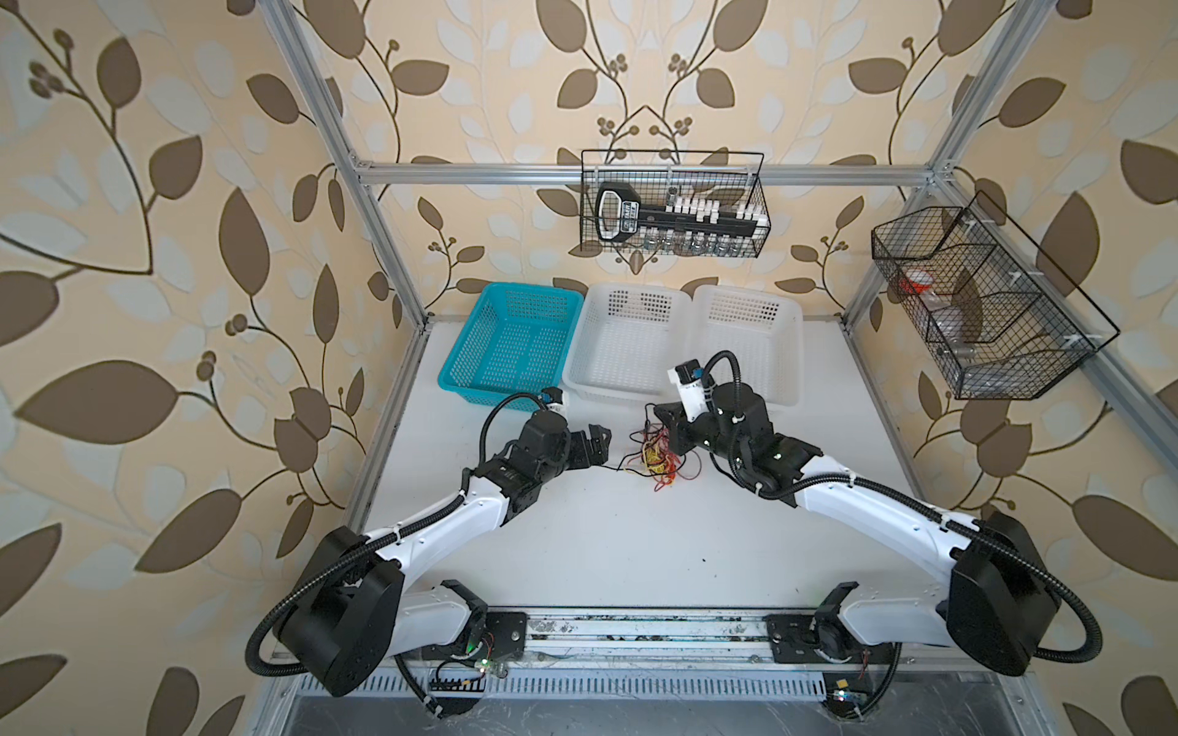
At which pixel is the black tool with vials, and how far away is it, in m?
(690, 224), 0.838 m
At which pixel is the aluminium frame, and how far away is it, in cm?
(381, 225), 102.8 cm
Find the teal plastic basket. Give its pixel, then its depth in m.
(518, 341), 1.176 m
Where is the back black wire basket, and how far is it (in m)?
(634, 202), 0.831 m
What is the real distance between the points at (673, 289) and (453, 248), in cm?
55.4
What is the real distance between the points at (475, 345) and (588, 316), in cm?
28.3
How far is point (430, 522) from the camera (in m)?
0.49
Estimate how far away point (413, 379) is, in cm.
111.9
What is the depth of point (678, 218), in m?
0.85
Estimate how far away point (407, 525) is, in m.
0.48
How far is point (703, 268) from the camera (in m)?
1.14
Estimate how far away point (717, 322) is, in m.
1.19
